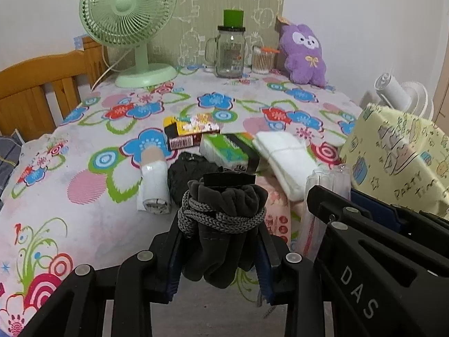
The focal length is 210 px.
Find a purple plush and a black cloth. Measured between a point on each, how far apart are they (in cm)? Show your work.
Purple plush: at (305, 65), depth ≈ 51.2 cm
Black cloth: at (189, 167), depth ≈ 20.6 cm
Difference in the image plane ≈ 38.9 cm
Depth difference = 51.2 − 20.6 = 30.6 cm
Total distance = √(difference in the image plane² + depth difference²) = √(38.9² + 30.6²) = 49.5 cm
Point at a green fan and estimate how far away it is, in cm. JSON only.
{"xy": [128, 1], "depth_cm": 30.1}
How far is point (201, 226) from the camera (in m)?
0.087
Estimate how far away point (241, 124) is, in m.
0.339
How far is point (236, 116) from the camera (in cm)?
36.0
